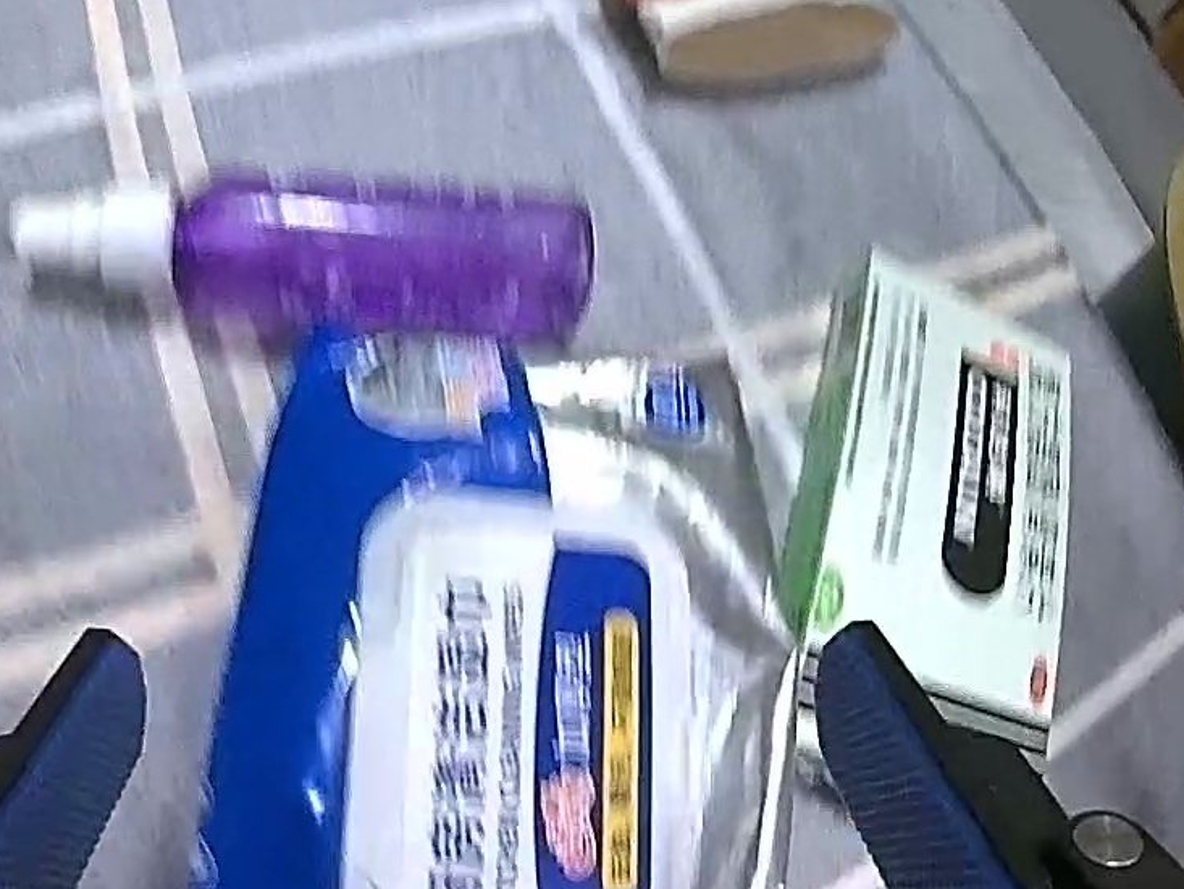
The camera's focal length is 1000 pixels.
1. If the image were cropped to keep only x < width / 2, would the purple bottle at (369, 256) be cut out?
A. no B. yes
A
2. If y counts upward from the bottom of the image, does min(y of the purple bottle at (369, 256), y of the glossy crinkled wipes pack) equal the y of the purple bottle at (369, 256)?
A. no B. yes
A
